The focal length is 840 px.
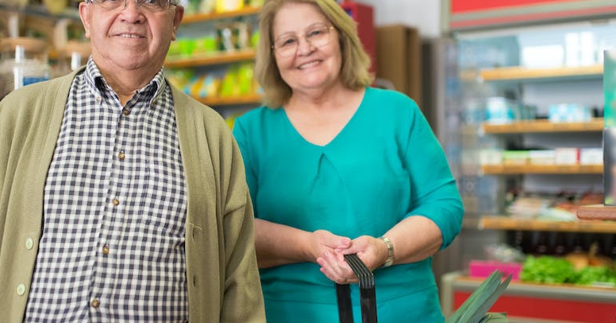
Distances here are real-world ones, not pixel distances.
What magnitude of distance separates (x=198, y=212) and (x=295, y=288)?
2.28 feet

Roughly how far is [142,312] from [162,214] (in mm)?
215

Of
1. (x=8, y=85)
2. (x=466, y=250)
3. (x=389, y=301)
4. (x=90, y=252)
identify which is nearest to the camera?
(x=90, y=252)

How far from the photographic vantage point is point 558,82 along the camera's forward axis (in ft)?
18.8

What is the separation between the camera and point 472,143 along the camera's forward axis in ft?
18.7

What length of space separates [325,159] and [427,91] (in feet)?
16.0

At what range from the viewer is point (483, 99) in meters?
5.68

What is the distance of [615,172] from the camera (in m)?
1.74

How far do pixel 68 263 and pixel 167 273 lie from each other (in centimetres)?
21

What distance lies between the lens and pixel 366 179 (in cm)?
252

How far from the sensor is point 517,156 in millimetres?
5512

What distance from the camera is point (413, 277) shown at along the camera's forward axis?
8.28 feet

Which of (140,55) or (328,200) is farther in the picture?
(328,200)

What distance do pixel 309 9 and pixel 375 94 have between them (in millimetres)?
338

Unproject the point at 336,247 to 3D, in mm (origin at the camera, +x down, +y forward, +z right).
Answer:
(229, 2222, 77)

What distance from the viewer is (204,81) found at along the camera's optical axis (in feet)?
25.6

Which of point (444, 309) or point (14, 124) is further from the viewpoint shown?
point (444, 309)

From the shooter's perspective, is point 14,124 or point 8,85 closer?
point 14,124

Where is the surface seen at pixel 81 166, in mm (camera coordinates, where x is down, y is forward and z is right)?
(12, 1845, -492)

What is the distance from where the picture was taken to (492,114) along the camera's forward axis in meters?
5.54

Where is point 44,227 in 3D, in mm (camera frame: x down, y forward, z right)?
(140, 1801, -560)

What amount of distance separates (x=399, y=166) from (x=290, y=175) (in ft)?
1.10

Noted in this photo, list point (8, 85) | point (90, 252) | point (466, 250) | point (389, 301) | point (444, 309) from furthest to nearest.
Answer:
point (466, 250), point (444, 309), point (8, 85), point (389, 301), point (90, 252)
